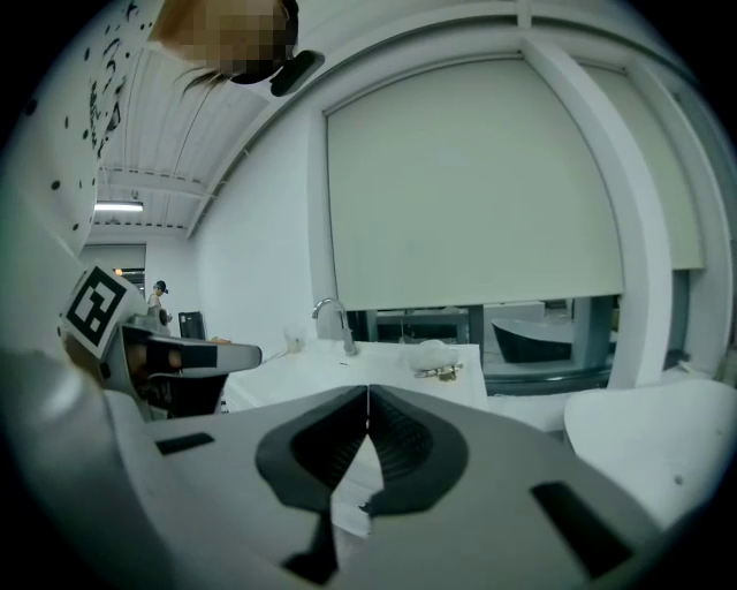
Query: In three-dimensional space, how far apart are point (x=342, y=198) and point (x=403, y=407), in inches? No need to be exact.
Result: 44 in
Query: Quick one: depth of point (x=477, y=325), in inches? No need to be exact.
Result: 28 in
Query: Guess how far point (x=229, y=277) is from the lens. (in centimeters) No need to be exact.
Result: 147 cm
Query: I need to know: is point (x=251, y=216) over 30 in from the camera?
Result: yes
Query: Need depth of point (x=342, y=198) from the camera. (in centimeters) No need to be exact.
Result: 97 cm
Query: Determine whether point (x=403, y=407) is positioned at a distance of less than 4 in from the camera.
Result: yes
